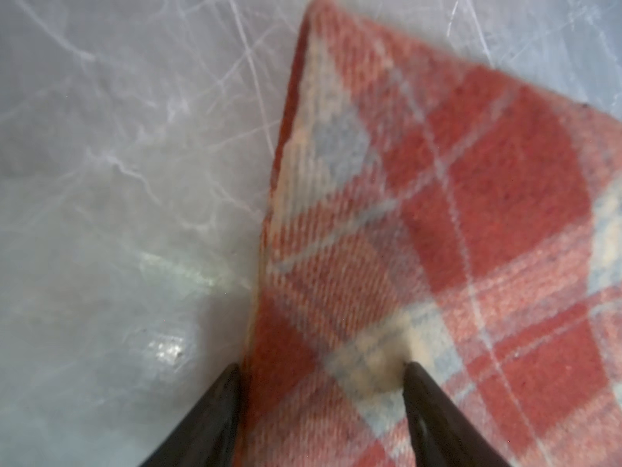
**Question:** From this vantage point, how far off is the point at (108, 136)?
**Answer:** 8.7 centimeters

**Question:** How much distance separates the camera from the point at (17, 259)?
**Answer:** 8.6 centimeters

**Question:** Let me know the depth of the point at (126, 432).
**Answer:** 9.6 centimeters

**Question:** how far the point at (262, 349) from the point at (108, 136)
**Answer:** 8.1 centimeters

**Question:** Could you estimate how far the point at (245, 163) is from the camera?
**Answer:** 9.4 centimeters

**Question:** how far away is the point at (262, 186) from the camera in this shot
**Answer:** 9.5 centimeters

